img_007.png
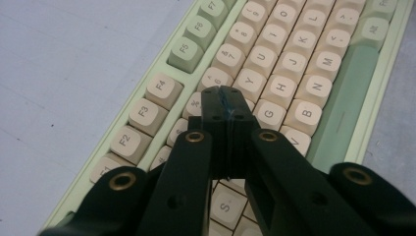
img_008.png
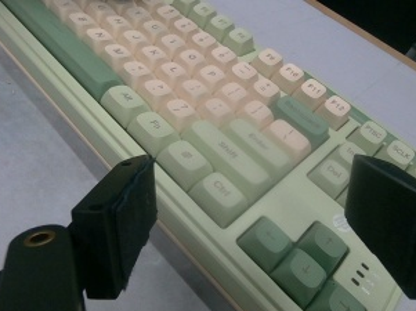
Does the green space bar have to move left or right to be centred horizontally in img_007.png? left
